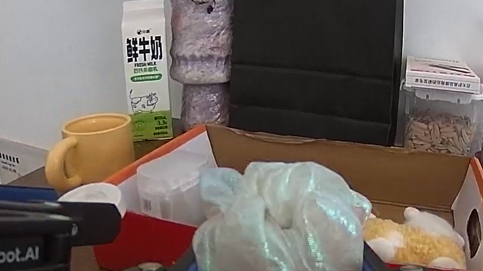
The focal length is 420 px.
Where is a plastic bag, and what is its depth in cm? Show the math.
Location: (279, 243)
Endpoints: (193, 247), (362, 249)
Span in pixels = √((362 − 193)² + (249 − 247)²) = 169 px
Physical span ≈ 4.7 cm
Depth = focal length × physical span / span in pixels = 420 × 4.7 / 169 = 11.7 cm
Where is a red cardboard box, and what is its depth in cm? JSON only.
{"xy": [398, 179], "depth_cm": 46.4}
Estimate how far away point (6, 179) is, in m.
1.200
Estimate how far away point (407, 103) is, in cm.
56.1
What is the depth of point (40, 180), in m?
0.515
